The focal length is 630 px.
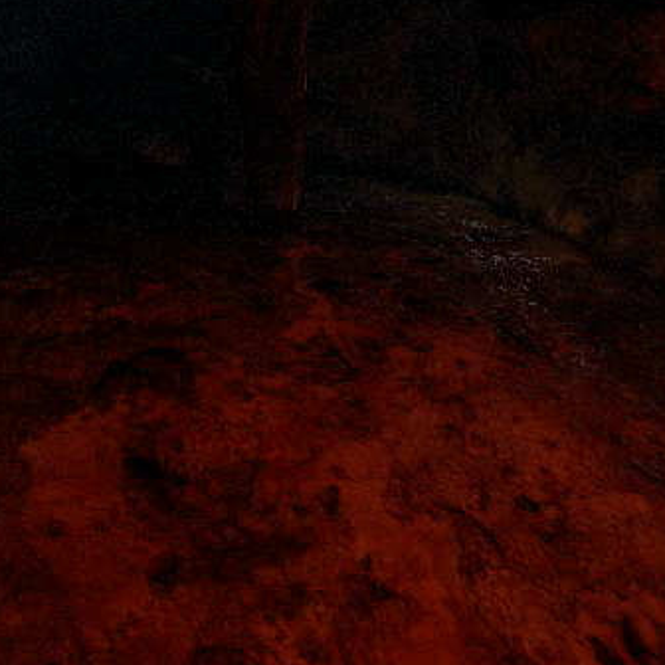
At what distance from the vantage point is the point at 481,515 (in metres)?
1.12

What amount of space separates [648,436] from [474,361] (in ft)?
1.23

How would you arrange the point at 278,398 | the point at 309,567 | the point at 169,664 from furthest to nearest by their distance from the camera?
1. the point at 278,398
2. the point at 309,567
3. the point at 169,664

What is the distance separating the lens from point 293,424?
1.15 meters

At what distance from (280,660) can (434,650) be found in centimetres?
21

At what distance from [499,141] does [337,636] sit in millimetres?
1905

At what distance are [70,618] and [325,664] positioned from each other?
36cm

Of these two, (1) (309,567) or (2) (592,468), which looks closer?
(1) (309,567)

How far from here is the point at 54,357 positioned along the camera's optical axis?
1236 millimetres

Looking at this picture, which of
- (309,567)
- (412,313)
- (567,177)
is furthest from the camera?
(567,177)

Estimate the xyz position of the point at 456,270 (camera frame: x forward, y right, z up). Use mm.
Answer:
(1769, 342, 182)

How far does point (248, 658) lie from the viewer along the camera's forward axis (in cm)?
89

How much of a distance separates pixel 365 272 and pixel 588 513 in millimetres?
788

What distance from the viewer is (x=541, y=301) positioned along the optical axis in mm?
1762

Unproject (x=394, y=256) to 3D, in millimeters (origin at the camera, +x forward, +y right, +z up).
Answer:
(1820, 178, 227)

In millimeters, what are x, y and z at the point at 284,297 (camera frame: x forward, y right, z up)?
(1487, -116, 88)

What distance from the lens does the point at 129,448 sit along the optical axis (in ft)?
3.57

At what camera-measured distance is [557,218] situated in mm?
2157

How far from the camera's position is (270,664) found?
87cm

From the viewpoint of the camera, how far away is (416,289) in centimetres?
164

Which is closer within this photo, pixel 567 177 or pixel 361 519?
pixel 361 519

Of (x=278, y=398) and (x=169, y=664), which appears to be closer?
(x=169, y=664)

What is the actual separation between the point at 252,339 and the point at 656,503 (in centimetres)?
83
